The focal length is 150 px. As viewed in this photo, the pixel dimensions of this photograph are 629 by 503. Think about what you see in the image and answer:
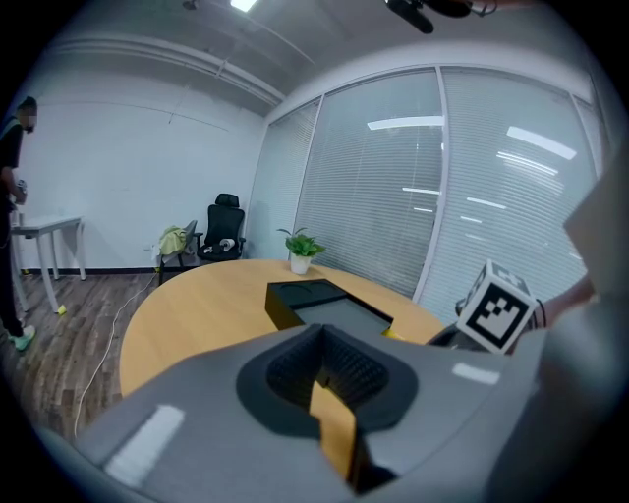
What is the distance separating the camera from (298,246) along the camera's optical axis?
2.314ft

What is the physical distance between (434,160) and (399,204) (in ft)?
1.124

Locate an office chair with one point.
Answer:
[225,220]

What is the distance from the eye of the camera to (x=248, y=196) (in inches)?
80.26

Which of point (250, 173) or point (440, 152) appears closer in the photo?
point (440, 152)

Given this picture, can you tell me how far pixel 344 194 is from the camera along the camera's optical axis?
102.4 cm

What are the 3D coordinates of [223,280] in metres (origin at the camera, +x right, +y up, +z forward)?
(-0.326, -0.104, 0.465)

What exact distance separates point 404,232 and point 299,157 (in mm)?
1209

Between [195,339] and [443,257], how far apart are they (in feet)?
3.284

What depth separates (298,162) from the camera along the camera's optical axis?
1.346m

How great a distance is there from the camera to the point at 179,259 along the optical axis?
136.4 cm

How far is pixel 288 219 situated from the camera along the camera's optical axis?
1413mm

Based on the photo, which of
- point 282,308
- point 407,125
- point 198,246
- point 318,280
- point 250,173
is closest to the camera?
point 282,308

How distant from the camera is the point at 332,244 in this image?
3.583ft

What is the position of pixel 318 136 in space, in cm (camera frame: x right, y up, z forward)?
(2.0, 106.9, 117.5)

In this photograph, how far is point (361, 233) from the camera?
37.36 inches

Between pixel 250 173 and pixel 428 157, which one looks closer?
pixel 428 157

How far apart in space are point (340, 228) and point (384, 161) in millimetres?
545
